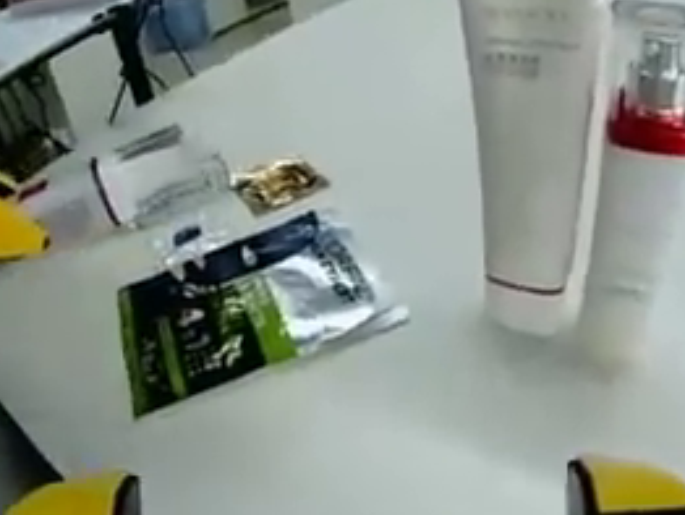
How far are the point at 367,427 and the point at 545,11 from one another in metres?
0.19

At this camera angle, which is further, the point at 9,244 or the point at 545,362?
the point at 545,362

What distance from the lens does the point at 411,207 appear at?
373 mm

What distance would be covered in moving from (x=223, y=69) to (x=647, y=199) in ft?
2.04

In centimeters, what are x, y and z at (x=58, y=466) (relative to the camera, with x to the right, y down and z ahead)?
(-14.8, 11.1, 24.6)

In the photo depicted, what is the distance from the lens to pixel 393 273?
0.33 m

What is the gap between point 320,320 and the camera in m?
0.30

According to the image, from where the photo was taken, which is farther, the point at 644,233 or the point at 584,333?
the point at 584,333

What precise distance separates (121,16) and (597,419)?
630mm

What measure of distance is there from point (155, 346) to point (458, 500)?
0.625ft

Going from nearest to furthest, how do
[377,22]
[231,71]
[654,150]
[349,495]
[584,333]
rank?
[654,150], [349,495], [584,333], [231,71], [377,22]

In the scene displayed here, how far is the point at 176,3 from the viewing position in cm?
307.3

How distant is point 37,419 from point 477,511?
9.45 inches

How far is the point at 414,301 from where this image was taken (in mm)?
303

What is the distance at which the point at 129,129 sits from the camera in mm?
584

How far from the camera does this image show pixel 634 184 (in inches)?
7.15

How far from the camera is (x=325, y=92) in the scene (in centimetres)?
55.8

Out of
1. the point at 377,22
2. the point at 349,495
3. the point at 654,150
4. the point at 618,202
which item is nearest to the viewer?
the point at 654,150

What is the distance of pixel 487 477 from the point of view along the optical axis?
21.4 cm

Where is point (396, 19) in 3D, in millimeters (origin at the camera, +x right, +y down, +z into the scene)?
(77, -344, 742)

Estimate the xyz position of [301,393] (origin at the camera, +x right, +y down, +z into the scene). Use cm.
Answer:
(-2.0, 6.7, 26.6)

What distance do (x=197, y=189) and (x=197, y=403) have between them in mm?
201

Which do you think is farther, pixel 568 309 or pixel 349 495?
pixel 568 309
